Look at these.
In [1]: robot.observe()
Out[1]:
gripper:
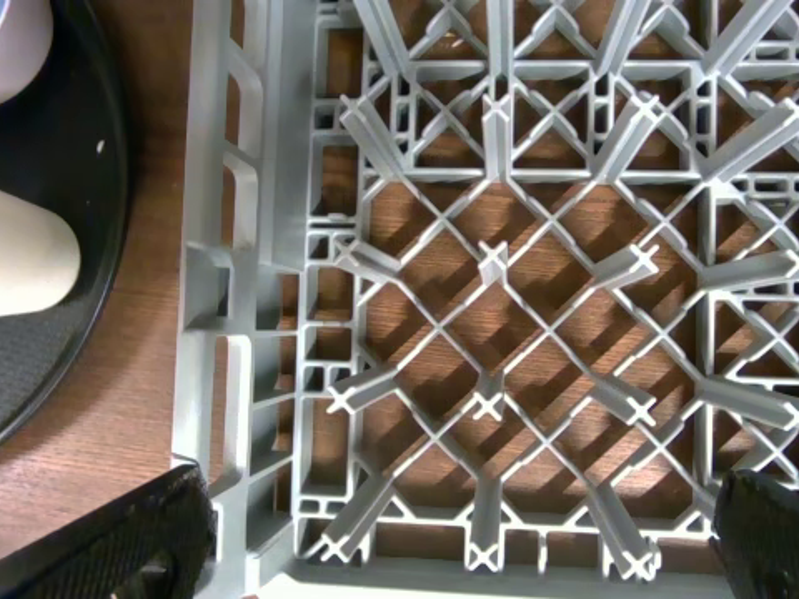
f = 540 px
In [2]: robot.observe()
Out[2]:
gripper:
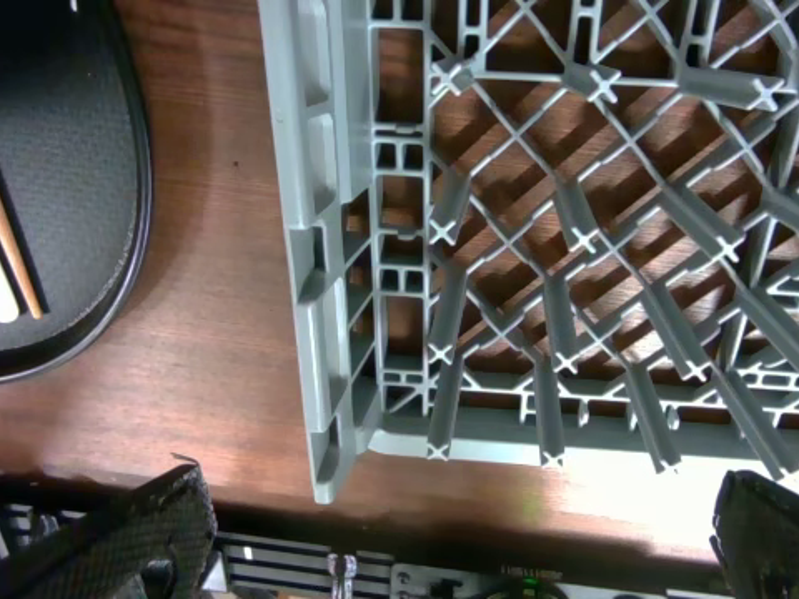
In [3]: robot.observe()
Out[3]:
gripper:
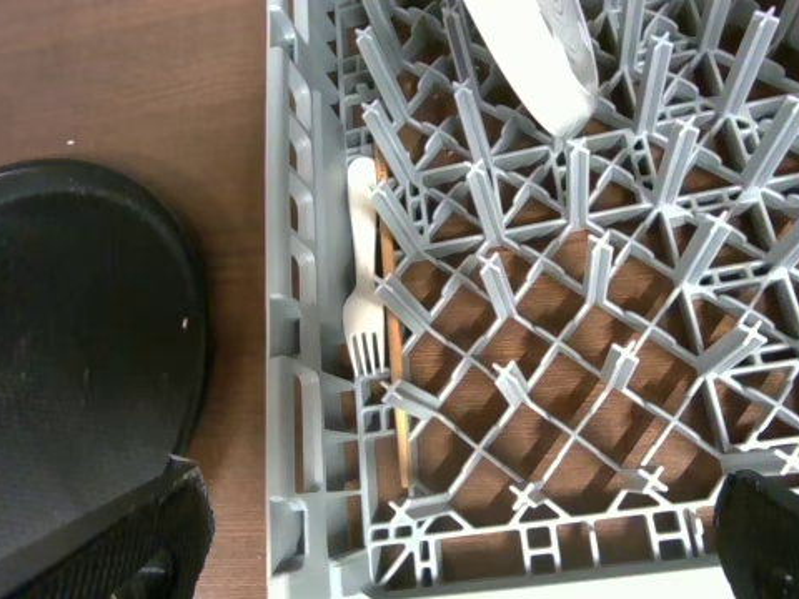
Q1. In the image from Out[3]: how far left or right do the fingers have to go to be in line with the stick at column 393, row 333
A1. The TCP must translate sideways to align with the stick at column 393, row 333, by 4.5 centimetres left.

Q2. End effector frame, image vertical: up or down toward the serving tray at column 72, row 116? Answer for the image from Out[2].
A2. To aim directly at the serving tray at column 72, row 116, the end effector must shift, in its own camera frame, up.

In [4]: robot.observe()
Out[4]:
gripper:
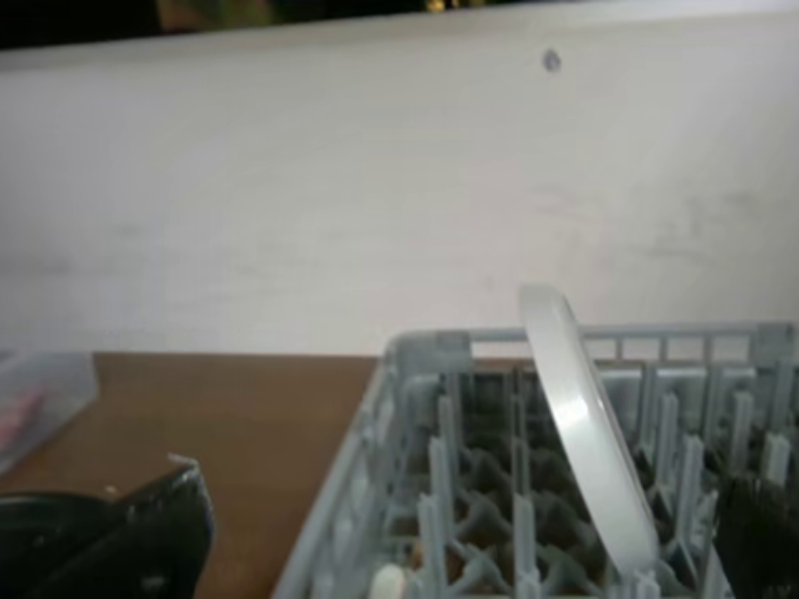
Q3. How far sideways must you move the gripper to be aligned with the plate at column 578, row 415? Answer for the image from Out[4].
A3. To line the gripper up with the plate at column 578, row 415, it needs to move 5.2 centimetres right.

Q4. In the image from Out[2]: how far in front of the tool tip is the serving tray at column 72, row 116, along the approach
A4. For the fingertips to be even with the serving tray at column 72, row 116, the arm must advance 23.0 centimetres.

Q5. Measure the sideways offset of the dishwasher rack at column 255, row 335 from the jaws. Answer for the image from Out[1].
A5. The left/right gap between the gripper fingers and the dishwasher rack at column 255, row 335 measures 8.9 centimetres left.

